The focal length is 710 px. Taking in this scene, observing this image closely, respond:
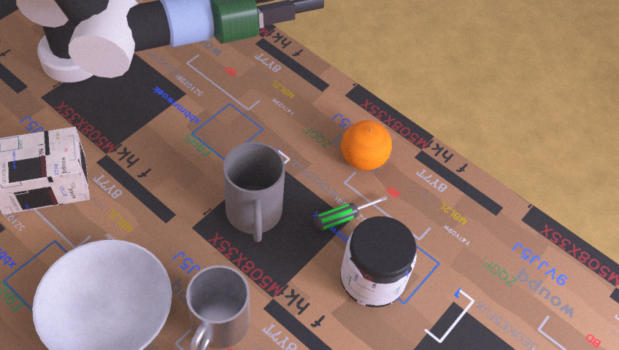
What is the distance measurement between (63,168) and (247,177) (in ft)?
0.795

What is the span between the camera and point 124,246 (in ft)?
2.961

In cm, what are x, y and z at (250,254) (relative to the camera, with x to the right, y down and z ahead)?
(-8.0, 10.6, 94.8)

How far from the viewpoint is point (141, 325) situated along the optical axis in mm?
877

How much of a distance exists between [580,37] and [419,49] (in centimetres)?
50.7

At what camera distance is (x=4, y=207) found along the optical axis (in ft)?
3.091

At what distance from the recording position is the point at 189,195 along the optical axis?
992 millimetres

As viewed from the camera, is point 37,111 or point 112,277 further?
point 37,111

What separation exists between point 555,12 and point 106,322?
1.794 m

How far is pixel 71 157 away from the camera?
3.054ft

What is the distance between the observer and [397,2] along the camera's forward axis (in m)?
2.168

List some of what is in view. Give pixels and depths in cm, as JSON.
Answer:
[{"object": "jar", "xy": [378, 261], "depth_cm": 84.6}, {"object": "mug", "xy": [254, 176], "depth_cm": 98.2}, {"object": "screwdriver", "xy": [341, 214], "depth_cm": 96.6}, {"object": "bowl", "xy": [102, 298], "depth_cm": 89.5}]

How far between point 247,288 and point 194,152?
0.916 ft

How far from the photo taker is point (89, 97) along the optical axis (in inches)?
42.37

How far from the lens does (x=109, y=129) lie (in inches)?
41.17

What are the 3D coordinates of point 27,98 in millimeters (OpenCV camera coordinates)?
(-425, -115, 1067)

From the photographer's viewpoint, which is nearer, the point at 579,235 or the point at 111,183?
the point at 111,183
